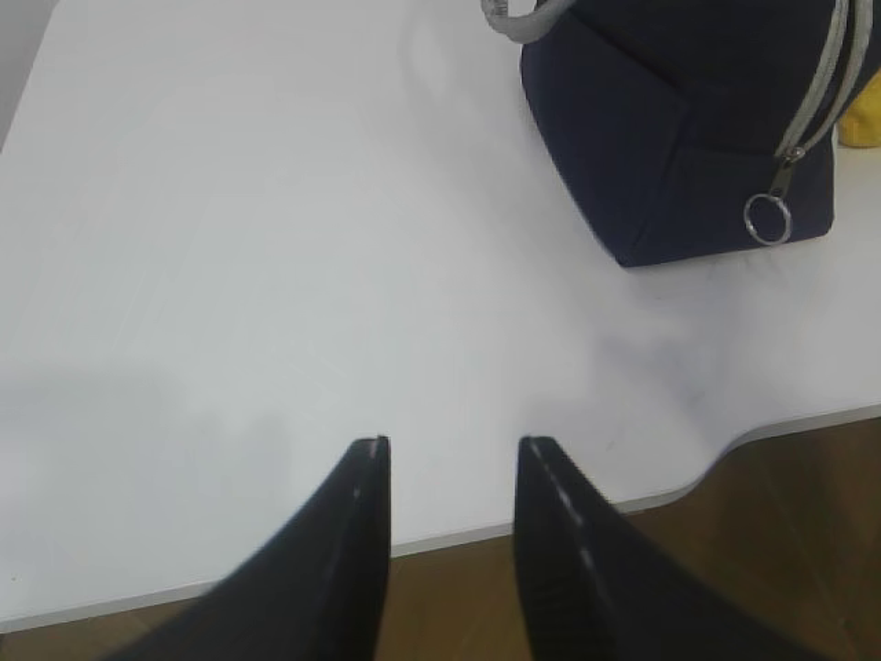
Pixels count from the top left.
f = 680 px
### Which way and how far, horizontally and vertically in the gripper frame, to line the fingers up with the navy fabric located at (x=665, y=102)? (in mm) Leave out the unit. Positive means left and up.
(-98, 52)

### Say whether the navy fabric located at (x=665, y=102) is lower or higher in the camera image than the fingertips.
higher

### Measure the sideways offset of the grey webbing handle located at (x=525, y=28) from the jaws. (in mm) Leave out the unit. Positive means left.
-38

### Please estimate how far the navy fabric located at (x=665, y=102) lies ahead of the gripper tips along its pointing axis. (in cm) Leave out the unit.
22.5

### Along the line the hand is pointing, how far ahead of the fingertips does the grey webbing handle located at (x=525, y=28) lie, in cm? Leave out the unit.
27.1

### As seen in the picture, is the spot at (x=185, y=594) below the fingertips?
yes

